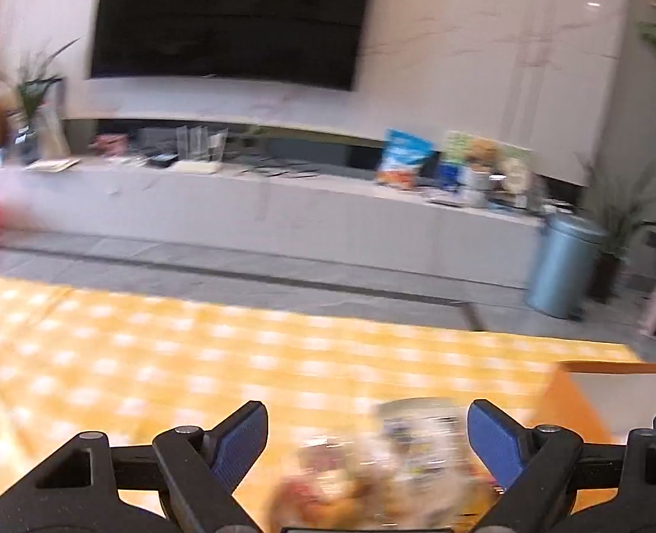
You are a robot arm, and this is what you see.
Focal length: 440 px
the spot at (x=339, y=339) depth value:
1.9 feet
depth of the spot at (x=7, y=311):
1.7 feet
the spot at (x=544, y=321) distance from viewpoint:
5.1 feet
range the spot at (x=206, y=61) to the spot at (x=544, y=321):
5.6 feet
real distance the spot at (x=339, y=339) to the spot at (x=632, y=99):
6.7 feet
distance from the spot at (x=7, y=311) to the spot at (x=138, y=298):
0.7 feet
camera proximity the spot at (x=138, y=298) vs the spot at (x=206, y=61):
the spot at (x=138, y=298)
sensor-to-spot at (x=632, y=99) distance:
5.5 feet
